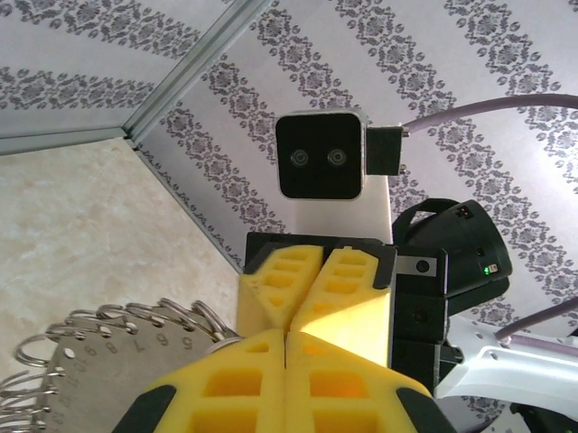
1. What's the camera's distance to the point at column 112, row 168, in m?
Somewhere near 0.601 meters.
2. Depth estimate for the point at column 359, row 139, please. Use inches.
About 6.5 inches from the camera.
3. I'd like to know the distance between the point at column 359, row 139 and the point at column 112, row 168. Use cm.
Straight line: 54.6 centimeters.
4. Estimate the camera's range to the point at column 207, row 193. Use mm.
Roughly 777 millimeters from the viewpoint.
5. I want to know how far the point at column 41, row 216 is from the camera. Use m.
Estimated at 0.442 meters.
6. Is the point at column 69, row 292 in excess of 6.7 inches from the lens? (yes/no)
Yes
